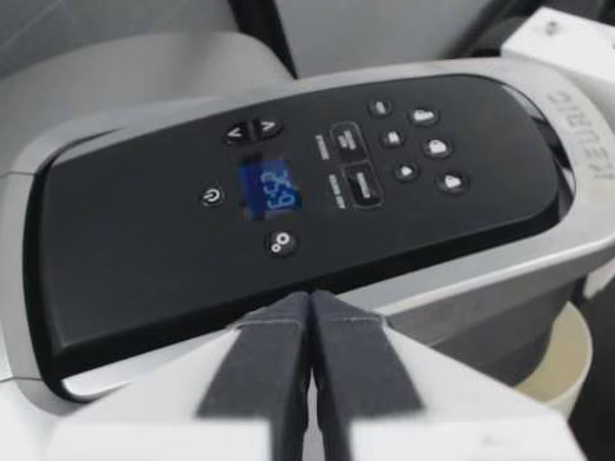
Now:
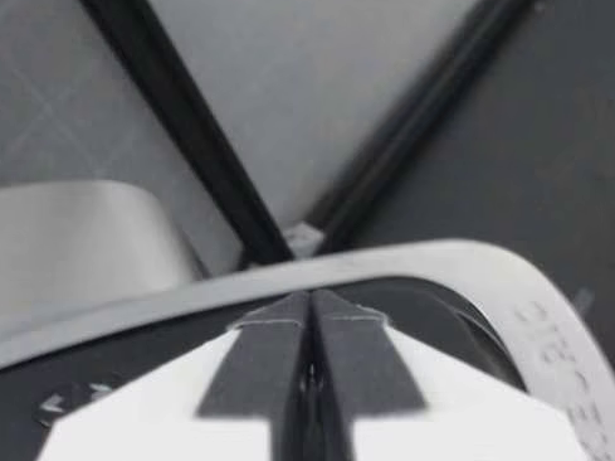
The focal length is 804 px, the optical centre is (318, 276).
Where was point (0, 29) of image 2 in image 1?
out of view
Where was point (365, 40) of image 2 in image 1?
[404, 16]
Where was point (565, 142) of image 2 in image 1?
hidden
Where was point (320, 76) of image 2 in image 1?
[367, 38]
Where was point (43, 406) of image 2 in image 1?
[225, 135]
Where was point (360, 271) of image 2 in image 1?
[442, 70]
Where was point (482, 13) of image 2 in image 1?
[496, 13]
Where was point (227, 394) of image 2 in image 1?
on the gripper
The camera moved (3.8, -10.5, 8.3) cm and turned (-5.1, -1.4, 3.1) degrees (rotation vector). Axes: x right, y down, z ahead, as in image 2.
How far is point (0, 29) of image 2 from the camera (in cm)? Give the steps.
In image 1: out of view, so can't triangulate
Depth by eye ≈ 31.6 cm
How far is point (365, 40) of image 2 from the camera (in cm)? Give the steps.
In image 1: (404, 16)
Lens distortion: small
Without the rotation = (404, 16) rotated by (5.1, 1.4, -3.1) degrees = (410, -71)
Shift in y = -71 - 40 = -111 px
Pixels from centre = -71 - 276 = -347 px
Depth = (focal length * move down - pixels from centre * move ahead) / shift = (804 * (-10.5) - (-347) * 8.3) / (-111) = (-8442 - (-2880.1)) / (-111) = -5561.9 / (-111) = 50.1 cm
